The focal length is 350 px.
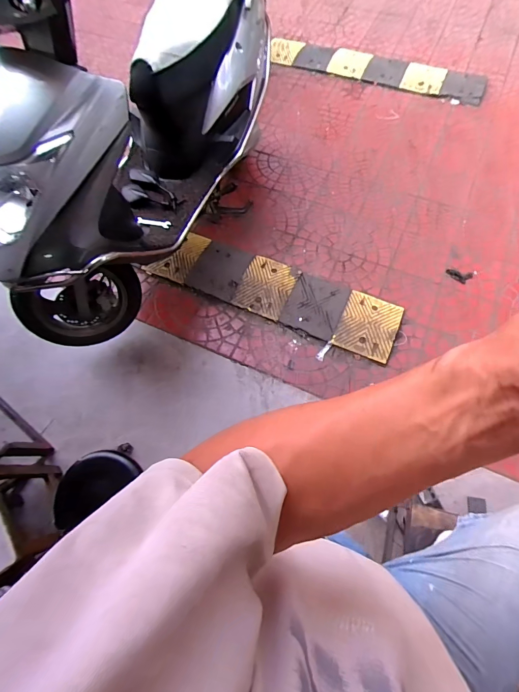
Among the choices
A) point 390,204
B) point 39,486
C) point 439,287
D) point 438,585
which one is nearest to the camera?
point 438,585

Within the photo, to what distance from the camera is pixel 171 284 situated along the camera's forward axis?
5.623 ft

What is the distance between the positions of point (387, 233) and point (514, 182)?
755 millimetres

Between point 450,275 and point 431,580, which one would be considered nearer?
point 431,580

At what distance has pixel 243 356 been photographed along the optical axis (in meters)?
1.534

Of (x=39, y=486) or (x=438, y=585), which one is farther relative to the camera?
(x=39, y=486)

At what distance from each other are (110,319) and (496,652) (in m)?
1.399

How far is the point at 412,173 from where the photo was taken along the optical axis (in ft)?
6.362

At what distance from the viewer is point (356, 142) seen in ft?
6.800

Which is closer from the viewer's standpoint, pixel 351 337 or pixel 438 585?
pixel 438 585

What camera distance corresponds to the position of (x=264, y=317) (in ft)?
5.259

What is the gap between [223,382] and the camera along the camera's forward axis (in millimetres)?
1503

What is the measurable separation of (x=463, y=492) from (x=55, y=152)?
5.551 ft

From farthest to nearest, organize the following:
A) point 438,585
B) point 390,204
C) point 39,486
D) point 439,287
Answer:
point 390,204, point 439,287, point 39,486, point 438,585

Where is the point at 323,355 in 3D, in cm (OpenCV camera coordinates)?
(27.4, 4.0, 151.6)

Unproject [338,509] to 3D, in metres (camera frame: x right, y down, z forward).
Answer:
(0.053, 0.110, 0.238)

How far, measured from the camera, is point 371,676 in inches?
8.44

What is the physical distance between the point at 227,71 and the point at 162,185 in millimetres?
508

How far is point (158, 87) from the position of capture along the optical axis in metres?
1.233

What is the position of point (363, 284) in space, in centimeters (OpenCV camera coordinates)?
(48.5, -28.7, 165.4)

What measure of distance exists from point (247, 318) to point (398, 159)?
1301 mm

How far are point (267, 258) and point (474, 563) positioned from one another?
4.762 ft

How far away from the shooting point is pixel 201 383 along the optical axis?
1513mm
